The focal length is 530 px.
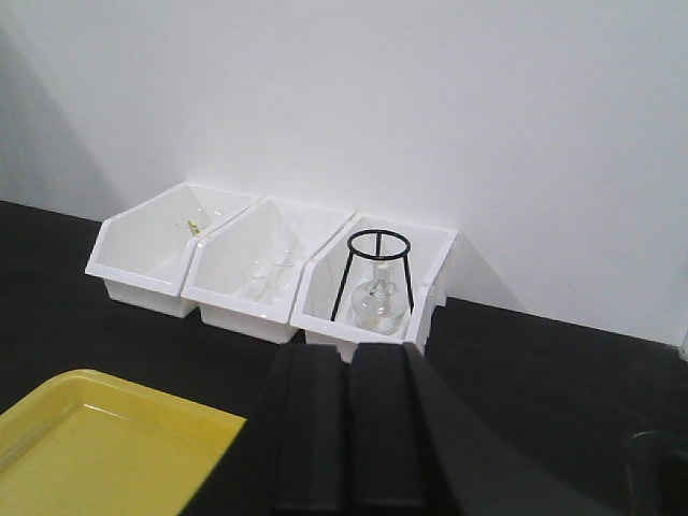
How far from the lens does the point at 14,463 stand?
1.689 ft

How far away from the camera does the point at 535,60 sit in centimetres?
64.1

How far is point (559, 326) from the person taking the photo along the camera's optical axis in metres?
0.75

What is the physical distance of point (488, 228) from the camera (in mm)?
745

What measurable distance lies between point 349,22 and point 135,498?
1.963 feet

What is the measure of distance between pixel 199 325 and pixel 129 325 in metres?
0.09

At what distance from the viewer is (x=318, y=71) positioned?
745 mm

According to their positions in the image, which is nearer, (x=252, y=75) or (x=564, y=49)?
(x=564, y=49)

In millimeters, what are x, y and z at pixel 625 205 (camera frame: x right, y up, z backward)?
(350, 43, -668)

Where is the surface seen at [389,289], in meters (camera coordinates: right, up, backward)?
(0.059, -0.065, -0.694)

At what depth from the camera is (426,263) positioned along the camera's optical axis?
2.463ft

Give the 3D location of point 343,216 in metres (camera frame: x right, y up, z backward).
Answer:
(-0.001, 0.036, -0.809)

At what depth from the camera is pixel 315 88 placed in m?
0.76

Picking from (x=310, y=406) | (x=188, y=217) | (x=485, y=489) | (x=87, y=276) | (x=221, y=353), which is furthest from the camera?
(x=188, y=217)

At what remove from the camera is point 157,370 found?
2.104 ft

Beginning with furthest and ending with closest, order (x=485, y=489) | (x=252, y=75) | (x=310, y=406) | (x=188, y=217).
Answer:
(x=188, y=217)
(x=252, y=75)
(x=310, y=406)
(x=485, y=489)

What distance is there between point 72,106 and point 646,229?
0.92 meters

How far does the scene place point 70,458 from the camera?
20.59 inches

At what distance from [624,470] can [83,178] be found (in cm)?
95.8

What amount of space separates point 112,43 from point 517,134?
64.1cm

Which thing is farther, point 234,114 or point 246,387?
point 234,114

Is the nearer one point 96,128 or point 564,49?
point 564,49

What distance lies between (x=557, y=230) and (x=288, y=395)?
2.239ft
